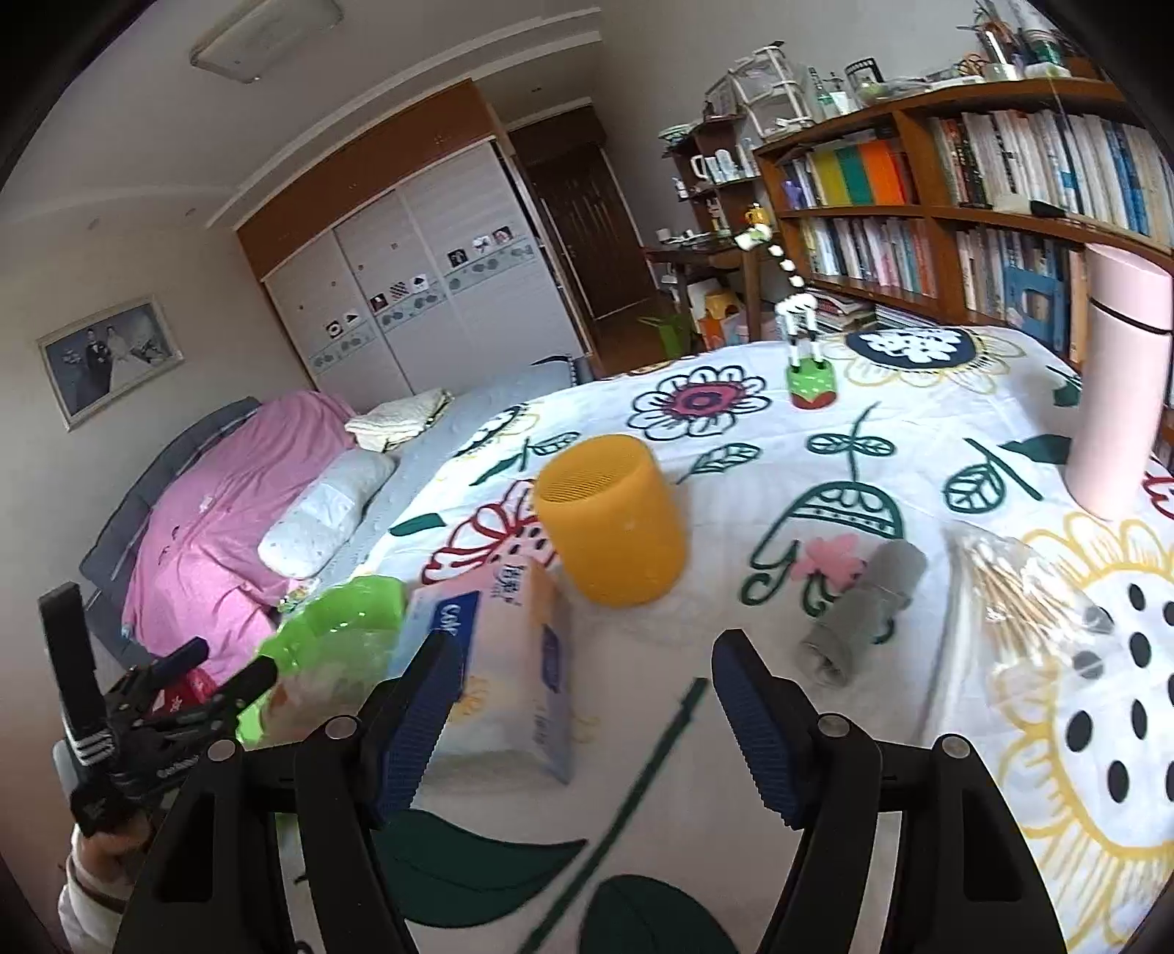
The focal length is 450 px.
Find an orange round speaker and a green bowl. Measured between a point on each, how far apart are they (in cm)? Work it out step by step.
Orange round speaker: at (605, 505), depth: about 21.4 cm
Green bowl: at (368, 604), depth: about 32.3 cm
Gap in the image plane: about 19.7 cm
Depth gap = 32.3 - 21.4 = 10.9 cm
Total distance = sqrt(gap in the image plane^2 + depth gap^2) = sqrt(19.7^2 + 10.9^2) = 22.5 cm
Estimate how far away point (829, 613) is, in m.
0.173
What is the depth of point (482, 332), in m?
3.293
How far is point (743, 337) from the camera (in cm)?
190.5
